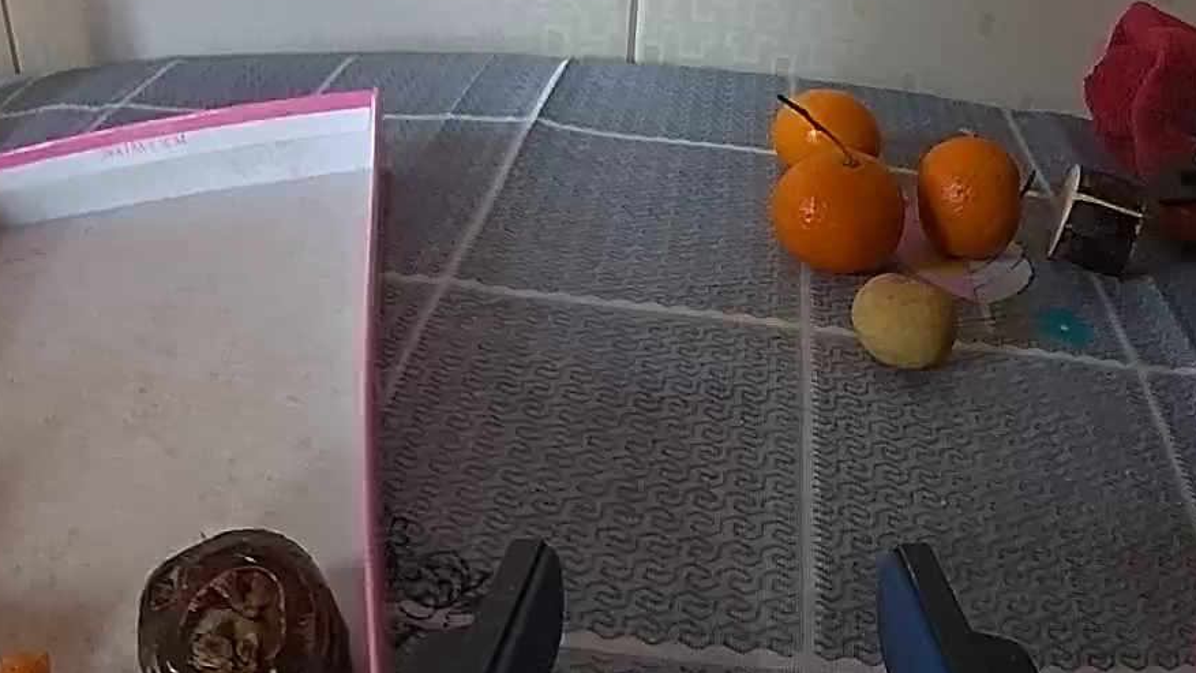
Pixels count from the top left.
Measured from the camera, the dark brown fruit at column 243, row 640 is 11.8 centimeters away.
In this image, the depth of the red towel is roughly 28.5 centimeters.
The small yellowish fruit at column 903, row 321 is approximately 2.9 centimeters in width.
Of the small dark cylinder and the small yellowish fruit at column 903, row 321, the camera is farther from the small dark cylinder.
